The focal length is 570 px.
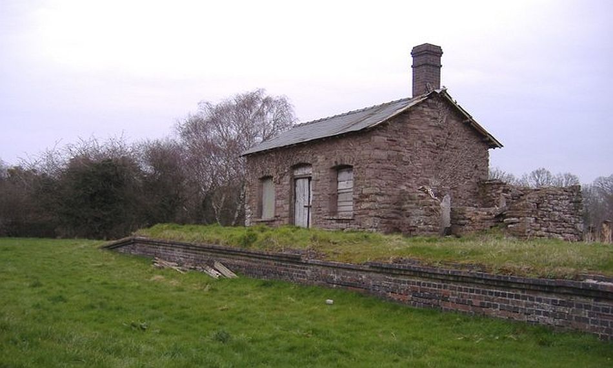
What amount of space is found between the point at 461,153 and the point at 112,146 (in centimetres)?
2415

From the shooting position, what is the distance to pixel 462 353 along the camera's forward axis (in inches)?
307

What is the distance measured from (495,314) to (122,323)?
6.06 metres

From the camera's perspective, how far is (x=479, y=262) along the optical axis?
9.69m

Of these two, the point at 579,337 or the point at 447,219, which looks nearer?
the point at 579,337

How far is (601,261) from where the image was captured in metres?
8.70

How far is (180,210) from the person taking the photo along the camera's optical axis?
119ft

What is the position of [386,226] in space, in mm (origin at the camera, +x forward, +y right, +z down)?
(18484, 2602, 1401)

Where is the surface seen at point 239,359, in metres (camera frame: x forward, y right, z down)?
(7.48, -0.89, 2.32)

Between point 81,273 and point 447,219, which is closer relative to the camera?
point 81,273

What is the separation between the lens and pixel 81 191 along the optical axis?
30.7m

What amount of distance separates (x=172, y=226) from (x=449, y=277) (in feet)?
45.7

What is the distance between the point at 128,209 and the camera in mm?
32438

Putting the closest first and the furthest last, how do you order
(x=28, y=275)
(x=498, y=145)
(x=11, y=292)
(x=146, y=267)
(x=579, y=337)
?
(x=579, y=337) < (x=11, y=292) < (x=28, y=275) < (x=146, y=267) < (x=498, y=145)

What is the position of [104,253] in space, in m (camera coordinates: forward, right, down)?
(21.41, -7.65, 2.62)

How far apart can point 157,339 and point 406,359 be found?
3.63 metres

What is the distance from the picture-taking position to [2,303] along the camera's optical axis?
1045 cm

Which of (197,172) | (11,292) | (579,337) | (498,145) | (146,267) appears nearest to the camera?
(579,337)

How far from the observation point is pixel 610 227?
1986 cm

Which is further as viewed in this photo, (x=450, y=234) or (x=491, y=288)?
(x=450, y=234)

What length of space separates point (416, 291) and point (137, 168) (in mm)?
26425

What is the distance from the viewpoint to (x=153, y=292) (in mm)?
12773

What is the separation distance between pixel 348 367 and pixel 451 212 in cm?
1219
